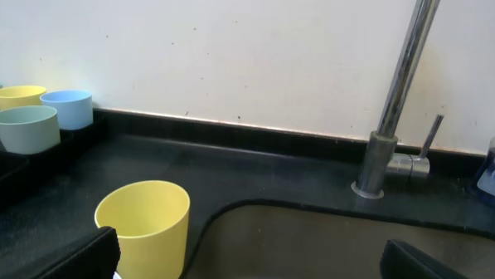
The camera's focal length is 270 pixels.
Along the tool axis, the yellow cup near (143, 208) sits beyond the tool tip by 13.7 centimeters.
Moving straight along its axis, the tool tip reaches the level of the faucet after 26.1 centimeters.
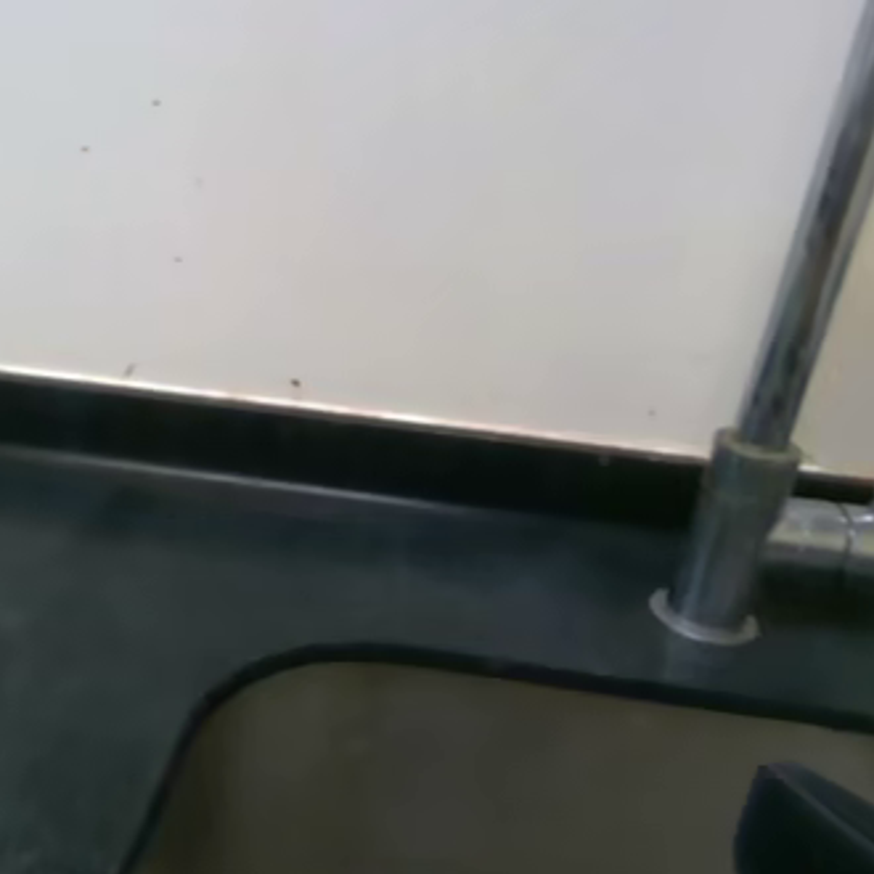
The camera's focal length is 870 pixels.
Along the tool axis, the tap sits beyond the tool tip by 25.9 centimeters.
